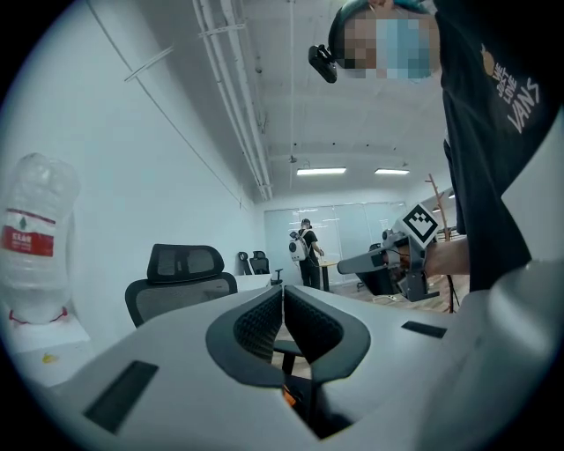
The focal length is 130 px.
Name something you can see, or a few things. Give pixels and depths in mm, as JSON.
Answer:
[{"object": "chair", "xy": [180, 280], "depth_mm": 467}]

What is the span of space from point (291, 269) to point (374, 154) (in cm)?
432.3

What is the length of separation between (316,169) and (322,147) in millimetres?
978

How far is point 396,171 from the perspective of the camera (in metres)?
3.08

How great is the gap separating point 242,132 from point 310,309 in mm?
2147

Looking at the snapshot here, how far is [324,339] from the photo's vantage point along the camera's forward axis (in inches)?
2.50

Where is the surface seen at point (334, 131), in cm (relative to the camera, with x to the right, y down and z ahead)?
(128.1, -231.0, 280.8)

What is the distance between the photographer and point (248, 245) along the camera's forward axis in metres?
2.94

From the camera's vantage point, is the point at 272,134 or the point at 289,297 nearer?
the point at 289,297

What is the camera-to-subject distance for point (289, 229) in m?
3.94

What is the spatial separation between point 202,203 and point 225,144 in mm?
1309

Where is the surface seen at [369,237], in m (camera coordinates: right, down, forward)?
(2.769, 0.424, 3.812)

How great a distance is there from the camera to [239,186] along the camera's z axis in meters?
2.71

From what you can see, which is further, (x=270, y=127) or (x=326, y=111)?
(x=270, y=127)

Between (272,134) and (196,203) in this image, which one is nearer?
(196,203)

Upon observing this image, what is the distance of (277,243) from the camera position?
151.83 inches

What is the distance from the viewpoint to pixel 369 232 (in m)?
3.85

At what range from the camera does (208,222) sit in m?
1.46
